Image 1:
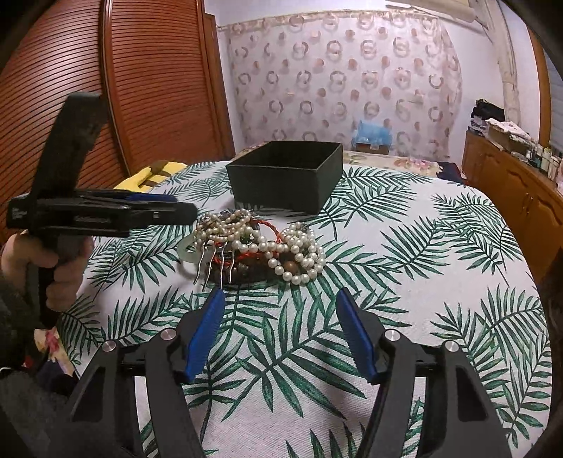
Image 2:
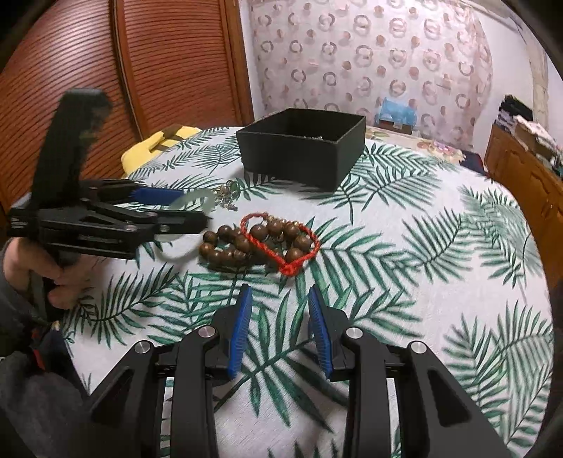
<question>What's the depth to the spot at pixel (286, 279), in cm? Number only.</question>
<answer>15.6</answer>
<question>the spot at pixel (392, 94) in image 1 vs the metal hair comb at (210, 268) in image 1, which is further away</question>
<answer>spot at pixel (392, 94) in image 1</answer>
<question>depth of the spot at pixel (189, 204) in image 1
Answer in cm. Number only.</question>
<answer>16.6</answer>
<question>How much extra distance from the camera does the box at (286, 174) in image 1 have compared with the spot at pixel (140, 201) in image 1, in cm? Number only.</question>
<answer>11.3</answer>
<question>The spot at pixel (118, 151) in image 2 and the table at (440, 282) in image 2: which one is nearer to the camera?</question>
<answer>table at (440, 282) in image 2</answer>
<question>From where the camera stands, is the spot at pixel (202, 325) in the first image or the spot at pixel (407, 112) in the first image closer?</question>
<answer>spot at pixel (202, 325) in the first image</answer>
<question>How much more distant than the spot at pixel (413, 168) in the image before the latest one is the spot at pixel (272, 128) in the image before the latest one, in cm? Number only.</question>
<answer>105.0</answer>
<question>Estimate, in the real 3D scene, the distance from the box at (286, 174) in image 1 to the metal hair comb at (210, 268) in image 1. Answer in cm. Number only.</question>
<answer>13.5</answer>
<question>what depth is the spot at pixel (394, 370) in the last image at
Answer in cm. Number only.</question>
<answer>6.3</answer>
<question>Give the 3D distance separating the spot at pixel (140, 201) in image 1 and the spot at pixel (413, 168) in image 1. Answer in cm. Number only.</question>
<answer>132.2</answer>
